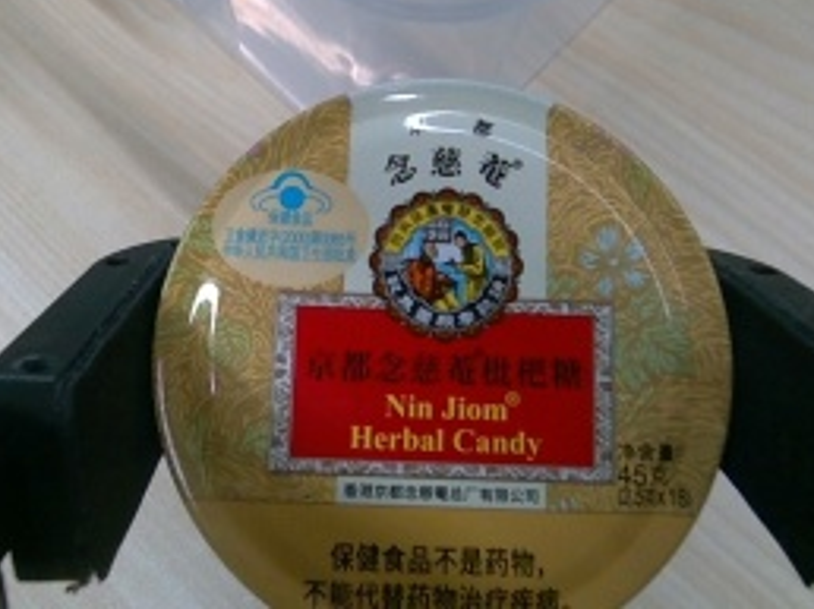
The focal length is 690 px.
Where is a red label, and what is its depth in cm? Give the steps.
Pixel: (402, 396)
Edge pixels: (296, 382), (596, 392)
Apparent size = √((596 - 296)² + (392 - 382)²) = 300 px
True size ≈ 3.1 cm
Depth = focal length · true size / apparent size = 690 · 3.1 / 300 = 7.1 cm
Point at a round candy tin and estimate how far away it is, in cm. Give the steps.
Pixel: (446, 348)
Edge pixels: (156, 345), (727, 345)
Apparent size = 727 - 156 = 571 px
True size ≈ 6.0 cm
Depth = focal length · true size / apparent size = 690 · 6.0 / 571 = 7.3 cm
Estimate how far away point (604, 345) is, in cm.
7.1
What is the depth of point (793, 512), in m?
0.069
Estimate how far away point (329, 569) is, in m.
0.069
